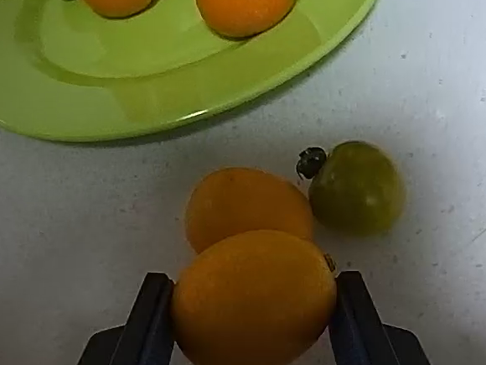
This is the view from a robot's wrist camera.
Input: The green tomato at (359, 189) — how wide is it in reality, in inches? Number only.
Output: 1.0
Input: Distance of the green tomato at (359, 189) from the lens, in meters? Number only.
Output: 0.141
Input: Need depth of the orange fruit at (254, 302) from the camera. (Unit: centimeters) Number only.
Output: 10.1
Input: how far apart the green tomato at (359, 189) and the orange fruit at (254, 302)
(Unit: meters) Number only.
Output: 0.053
